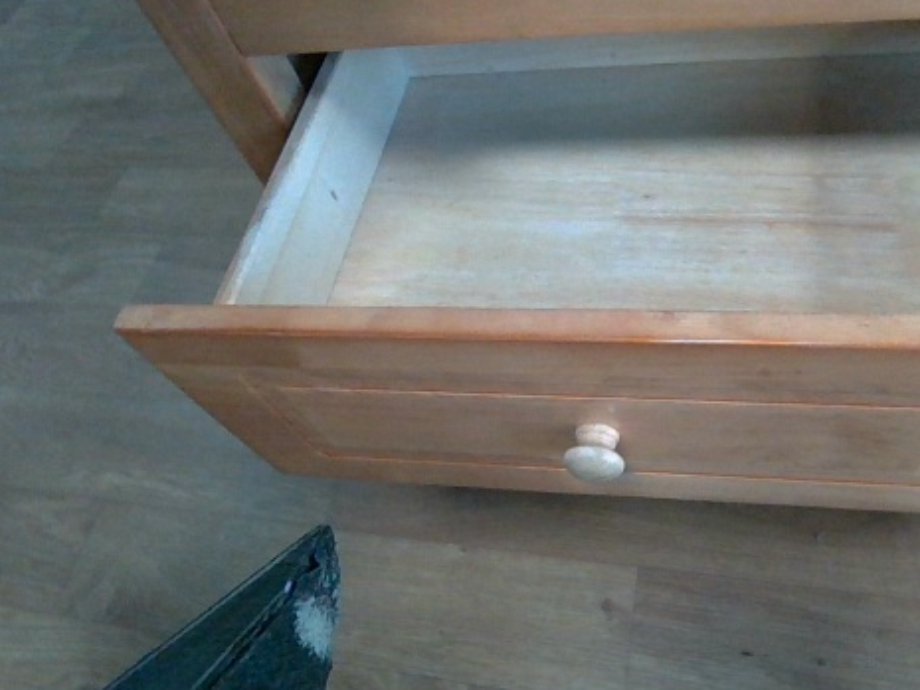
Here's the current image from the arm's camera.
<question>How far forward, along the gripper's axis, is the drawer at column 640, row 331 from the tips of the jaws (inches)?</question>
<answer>6.4 in</answer>
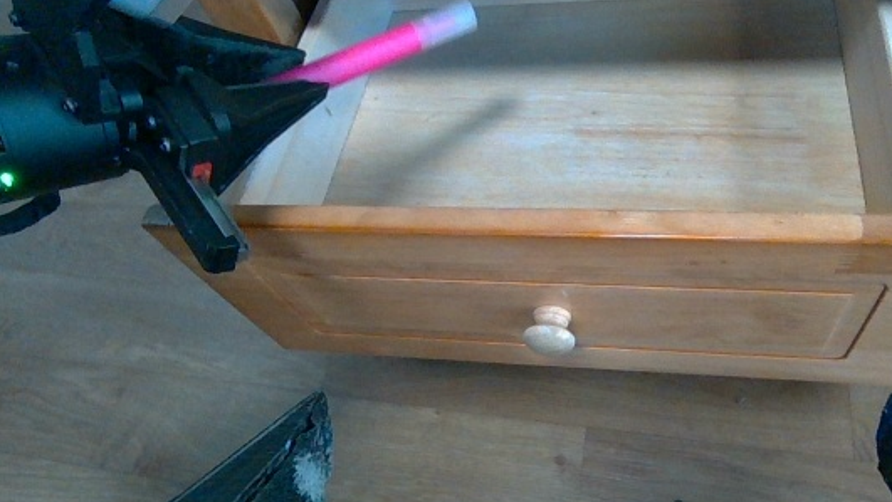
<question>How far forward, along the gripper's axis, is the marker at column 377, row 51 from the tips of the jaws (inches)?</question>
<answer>9.4 in</answer>
